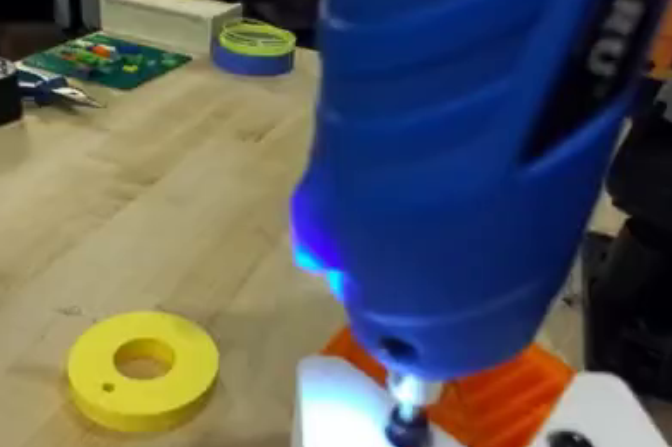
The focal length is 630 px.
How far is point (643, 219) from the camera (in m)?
0.408
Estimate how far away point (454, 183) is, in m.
0.086
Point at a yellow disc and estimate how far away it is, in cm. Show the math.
Location: (140, 404)
Opposite edges: (69, 371), (217, 371)
Size in the image = 217 − 69 = 148 px
True size ≈ 8.5 cm
Distance from the camera = focal length × true size / size in the image = 630 × 8.5 / 148 = 36.2 cm
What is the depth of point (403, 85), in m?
0.083
